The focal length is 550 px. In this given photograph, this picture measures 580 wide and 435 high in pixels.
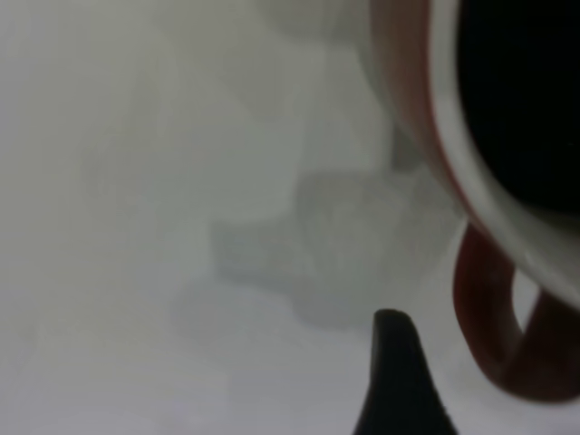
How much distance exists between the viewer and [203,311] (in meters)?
0.22

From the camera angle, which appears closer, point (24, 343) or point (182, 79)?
point (182, 79)

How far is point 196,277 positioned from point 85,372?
0.238 feet

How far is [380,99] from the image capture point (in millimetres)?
173

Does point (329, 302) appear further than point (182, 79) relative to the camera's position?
Yes

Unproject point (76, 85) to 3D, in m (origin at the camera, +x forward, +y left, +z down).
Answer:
(0.185, 0.073, -0.046)

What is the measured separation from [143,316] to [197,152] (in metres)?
0.07

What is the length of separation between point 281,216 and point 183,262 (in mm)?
43

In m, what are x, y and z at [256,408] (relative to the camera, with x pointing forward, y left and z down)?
(0.232, 0.016, 0.077)

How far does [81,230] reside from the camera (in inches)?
8.22

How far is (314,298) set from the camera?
206 mm

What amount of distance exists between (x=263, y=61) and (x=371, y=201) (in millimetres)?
58

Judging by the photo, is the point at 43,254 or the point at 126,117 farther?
the point at 43,254

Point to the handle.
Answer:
(500, 331)

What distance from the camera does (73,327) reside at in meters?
0.23

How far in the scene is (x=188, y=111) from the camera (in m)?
0.18

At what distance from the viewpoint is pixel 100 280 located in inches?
8.54

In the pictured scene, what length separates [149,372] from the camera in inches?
9.16
